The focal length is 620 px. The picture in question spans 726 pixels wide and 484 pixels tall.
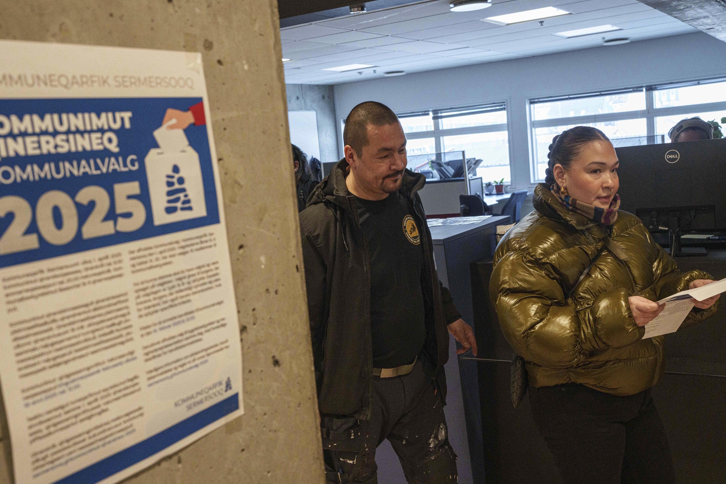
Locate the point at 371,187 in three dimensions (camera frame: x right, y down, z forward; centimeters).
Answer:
(3, -17, 198)

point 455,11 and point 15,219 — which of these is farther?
point 455,11

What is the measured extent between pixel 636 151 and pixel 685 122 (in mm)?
1691

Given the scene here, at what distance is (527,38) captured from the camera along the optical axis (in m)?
7.56

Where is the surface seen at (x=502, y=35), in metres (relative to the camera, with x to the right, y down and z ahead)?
(1.61, -2.39, 7.15)

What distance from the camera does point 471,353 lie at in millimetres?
2538

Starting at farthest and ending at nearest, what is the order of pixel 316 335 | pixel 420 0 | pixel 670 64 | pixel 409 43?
pixel 670 64 > pixel 409 43 > pixel 420 0 > pixel 316 335

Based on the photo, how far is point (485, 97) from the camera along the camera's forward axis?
1028 centimetres

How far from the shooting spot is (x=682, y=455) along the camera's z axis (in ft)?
7.33

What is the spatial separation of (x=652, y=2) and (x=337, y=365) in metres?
2.67

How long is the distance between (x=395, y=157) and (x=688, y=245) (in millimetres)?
1353

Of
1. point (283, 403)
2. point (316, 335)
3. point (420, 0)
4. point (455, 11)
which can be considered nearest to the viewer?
point (283, 403)

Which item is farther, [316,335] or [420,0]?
[420,0]

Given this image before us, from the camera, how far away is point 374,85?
445 inches

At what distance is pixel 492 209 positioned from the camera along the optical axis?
7677mm

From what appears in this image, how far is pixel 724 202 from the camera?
250 centimetres

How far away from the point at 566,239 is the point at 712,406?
0.98 metres

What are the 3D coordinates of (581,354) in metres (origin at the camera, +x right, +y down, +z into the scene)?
(0.58, 0.30, 1.63)

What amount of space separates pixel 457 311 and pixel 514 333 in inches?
23.1

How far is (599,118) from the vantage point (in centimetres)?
946

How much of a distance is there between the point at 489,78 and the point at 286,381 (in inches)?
397

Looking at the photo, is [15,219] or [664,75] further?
[664,75]

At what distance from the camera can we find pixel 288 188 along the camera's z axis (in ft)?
2.50
